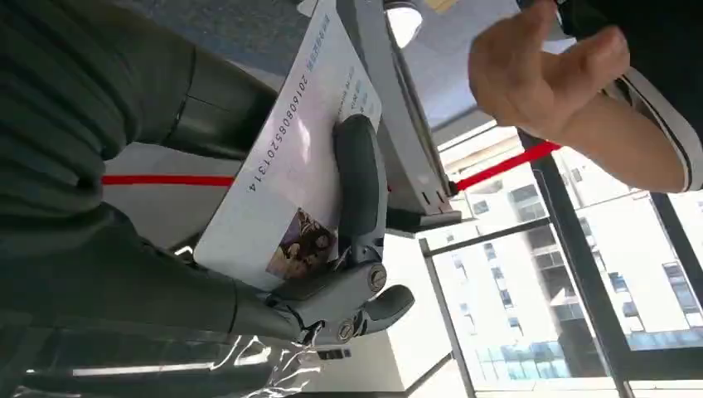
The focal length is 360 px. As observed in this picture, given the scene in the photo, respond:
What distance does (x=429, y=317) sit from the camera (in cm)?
381.3

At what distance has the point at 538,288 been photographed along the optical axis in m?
3.549

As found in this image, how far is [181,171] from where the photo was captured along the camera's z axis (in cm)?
280.2

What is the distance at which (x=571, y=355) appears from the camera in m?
3.348

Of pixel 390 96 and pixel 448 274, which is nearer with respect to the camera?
pixel 390 96

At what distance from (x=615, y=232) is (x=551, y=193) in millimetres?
570

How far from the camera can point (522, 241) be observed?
3.644 meters

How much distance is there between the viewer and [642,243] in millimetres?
2823

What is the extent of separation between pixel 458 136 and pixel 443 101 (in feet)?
2.386

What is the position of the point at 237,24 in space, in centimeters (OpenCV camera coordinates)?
(-48.8, -75.7, 151.6)

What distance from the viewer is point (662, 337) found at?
8.938ft

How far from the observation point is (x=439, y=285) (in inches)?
164.91

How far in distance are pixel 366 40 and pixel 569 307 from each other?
326.8 cm

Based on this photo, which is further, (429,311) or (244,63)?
(429,311)

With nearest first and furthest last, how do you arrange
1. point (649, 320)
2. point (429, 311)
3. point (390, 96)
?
point (390, 96)
point (649, 320)
point (429, 311)

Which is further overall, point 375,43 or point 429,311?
point 429,311

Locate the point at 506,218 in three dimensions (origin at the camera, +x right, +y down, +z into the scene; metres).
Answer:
(1.626, 0.173, 3.777)

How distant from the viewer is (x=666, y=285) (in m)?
2.715

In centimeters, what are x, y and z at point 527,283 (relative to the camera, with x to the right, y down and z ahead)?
(178.1, 82.3, 361.9)

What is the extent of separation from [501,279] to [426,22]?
111.89 inches

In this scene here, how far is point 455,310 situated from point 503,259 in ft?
2.705

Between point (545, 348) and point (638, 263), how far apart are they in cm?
122.5

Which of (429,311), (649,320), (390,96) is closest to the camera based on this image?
(390,96)
